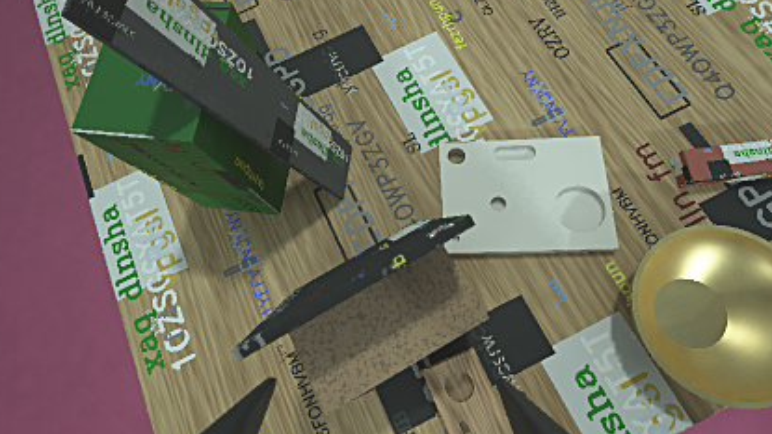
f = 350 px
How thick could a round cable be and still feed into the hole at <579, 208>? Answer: 38mm
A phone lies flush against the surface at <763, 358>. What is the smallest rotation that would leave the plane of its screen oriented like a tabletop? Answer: 42 degrees
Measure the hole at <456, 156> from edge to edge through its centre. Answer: 14mm
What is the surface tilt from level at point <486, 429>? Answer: 0 degrees
